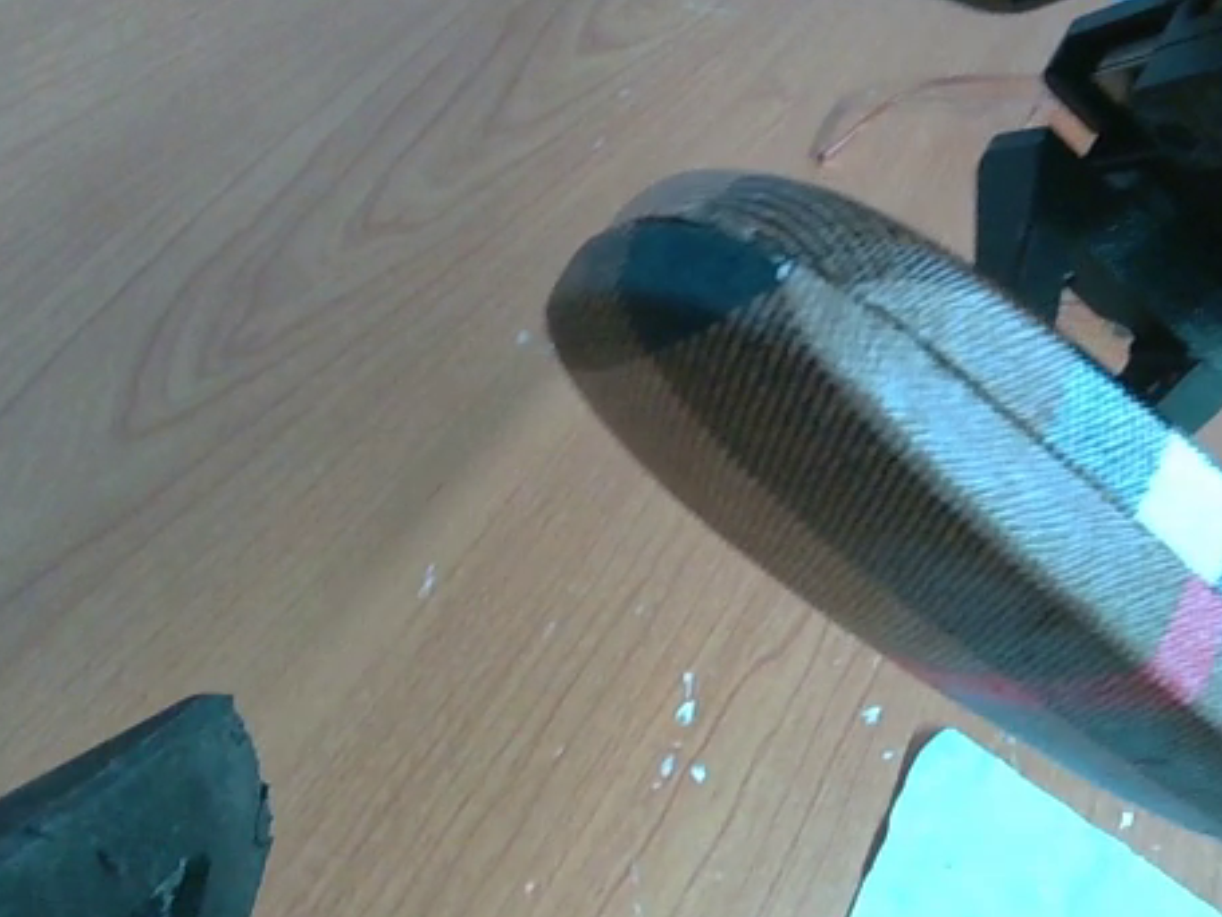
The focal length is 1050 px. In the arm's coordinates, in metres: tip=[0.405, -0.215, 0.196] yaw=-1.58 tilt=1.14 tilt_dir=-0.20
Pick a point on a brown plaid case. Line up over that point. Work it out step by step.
Brown plaid case: pixel (850, 406)
Going straight down, the gripper lands: below the image
Error right in the image ≈ 0.001 m
Error up in the image ≈ 0.026 m
Image right, in the arm's axes = (cos(yaw), sin(yaw)) = (cos(-1.58), sin(-1.58)) = (-0.009, -1.000)
Image up, in the arm's axes = (-sin(yaw), cos(yaw)) = (1.000, -0.009)
Move = error right · image right + error up · image up = 0.001 · (-0.009, -1.000) + 0.026 · (1.000, -0.009) = (0.026, -0.001) m
Goal = tip + move = (0.405, -0.215) + (0.026, -0.001) = (0.431, -0.216) m
Length of the move = √(0.026² + (-0.001)²) = 0.026 m
Lined up before moving (within 0.02 m)? 0.026 ≥ 0.02, so no
